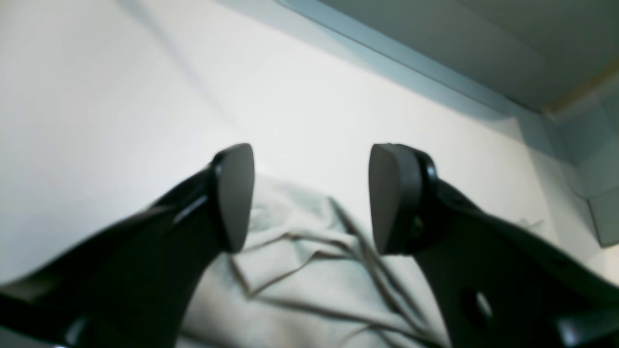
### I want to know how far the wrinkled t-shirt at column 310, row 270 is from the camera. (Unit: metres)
0.251

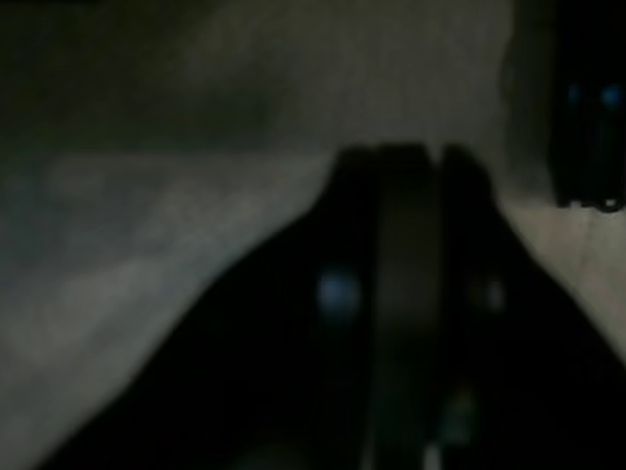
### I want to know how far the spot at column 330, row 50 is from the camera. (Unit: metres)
0.630

